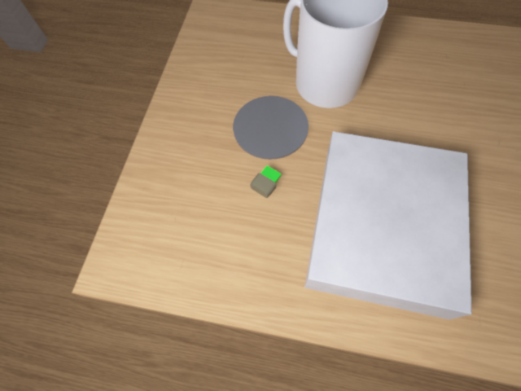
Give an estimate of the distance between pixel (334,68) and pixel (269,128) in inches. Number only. 4.3
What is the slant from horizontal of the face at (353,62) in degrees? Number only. 89
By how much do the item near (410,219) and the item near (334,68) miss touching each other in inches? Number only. 2.8
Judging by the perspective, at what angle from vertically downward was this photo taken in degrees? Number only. 25
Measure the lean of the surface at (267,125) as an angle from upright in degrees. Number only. 90
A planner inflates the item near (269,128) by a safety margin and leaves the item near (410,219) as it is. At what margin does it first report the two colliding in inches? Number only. 1.3
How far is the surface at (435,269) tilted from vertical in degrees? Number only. 90
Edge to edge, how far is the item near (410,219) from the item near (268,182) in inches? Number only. 2.0
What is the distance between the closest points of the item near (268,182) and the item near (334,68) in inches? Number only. 4.8
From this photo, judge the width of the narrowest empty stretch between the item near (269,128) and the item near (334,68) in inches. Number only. 0.6
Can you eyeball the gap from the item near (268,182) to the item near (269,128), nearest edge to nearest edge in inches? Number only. 0.7
